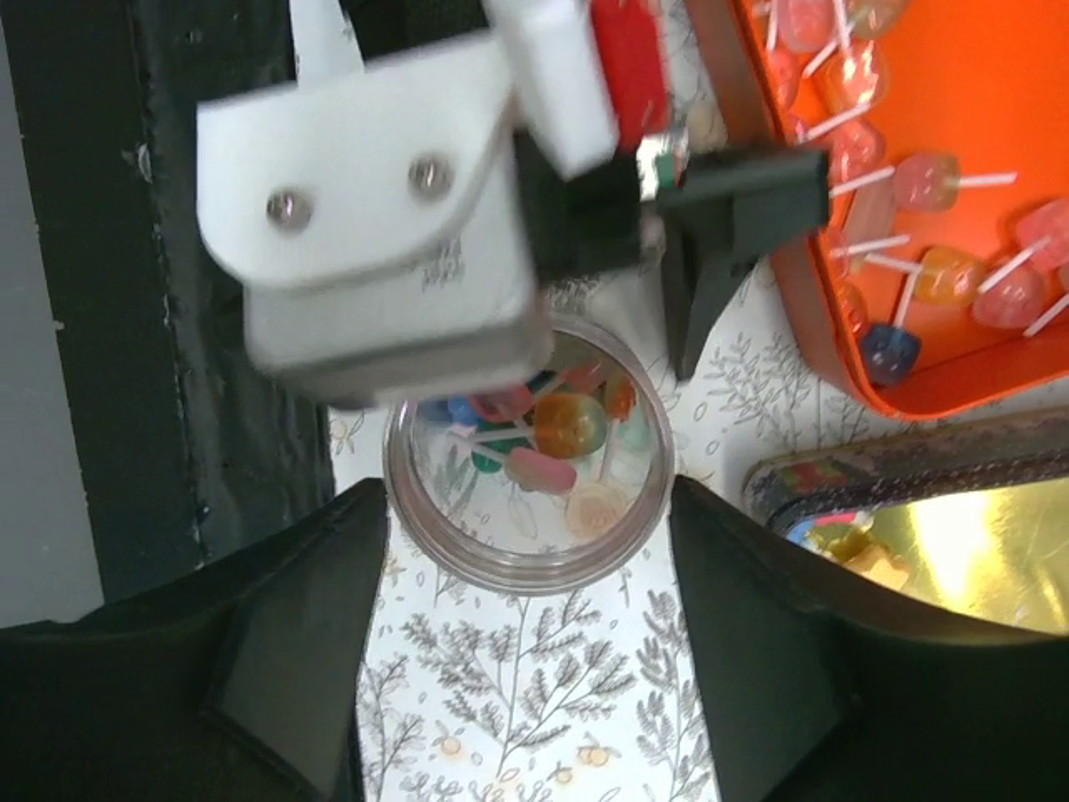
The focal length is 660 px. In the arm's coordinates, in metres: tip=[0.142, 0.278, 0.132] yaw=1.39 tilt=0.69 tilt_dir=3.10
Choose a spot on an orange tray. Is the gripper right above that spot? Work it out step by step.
Orange tray: at (977, 65)
Going straight down, the gripper lands at: (566, 402)
Offset right in the image ≈ 0.139 m
Offset up in the image ≈ 0.120 m
Image right, in the arm's axes = (cos(yaw), sin(yaw)) = (cos(1.39), sin(1.39)) = (0.180, 0.984)
Image up, in the arm's axes = (-sin(yaw), cos(yaw)) = (-0.984, 0.180)
Move = offset right × image right + offset up × image up = 0.139 × (0.180, 0.984) + 0.120 × (-0.984, 0.180) = (-0.093, 0.158) m
Goal = tip + move = (0.142, 0.278) + (-0.093, 0.158) = (0.049, 0.436) m
Distance to move = √((-0.093)² + 0.158²) = 0.183 m
Lined up (within 0.02 m)? 0.183 ≥ 0.02, so no
